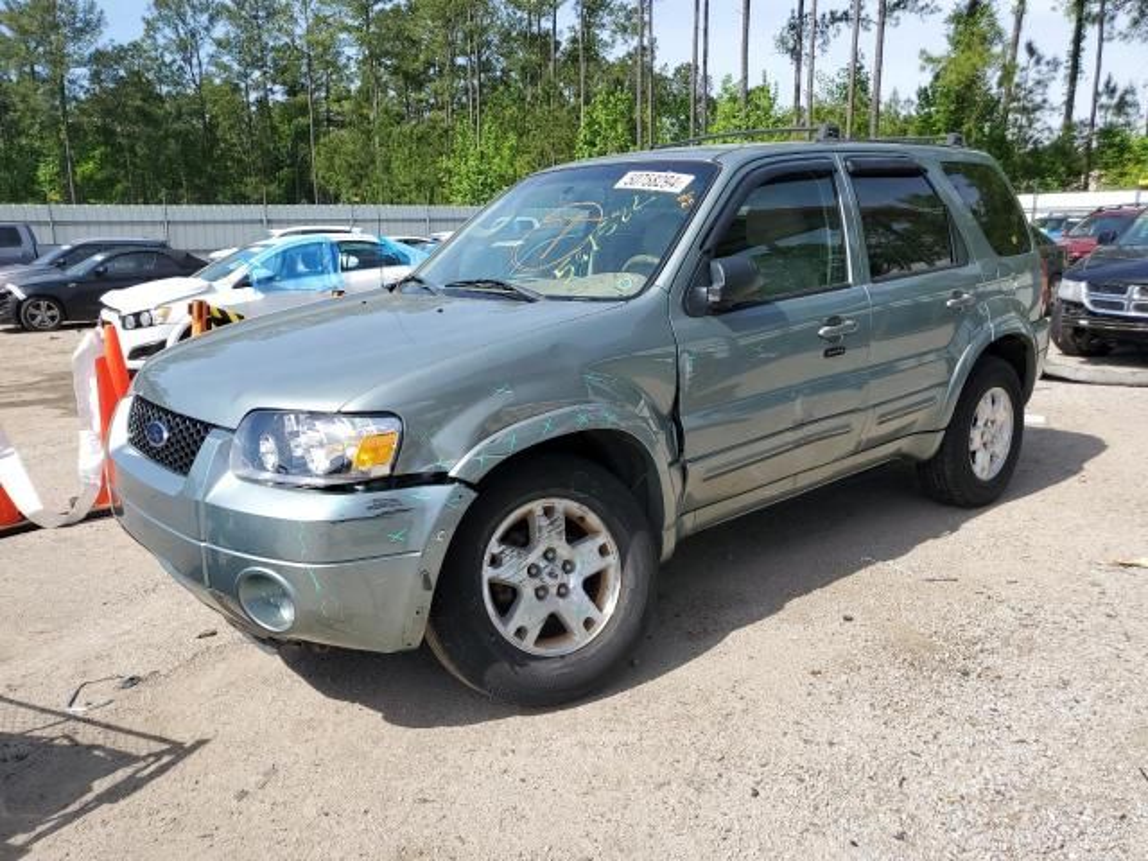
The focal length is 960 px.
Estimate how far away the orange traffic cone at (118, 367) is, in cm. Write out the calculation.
Opposite edges: (105, 322), (125, 395)
Real size ~ 37.9 cm
Apparent size = sqrt((125 - 105)**2 + (395 - 322)**2) = 76 px
Distance = focal length * real size / apparent size = 960 * 37.9 / 76 = 478.7 cm
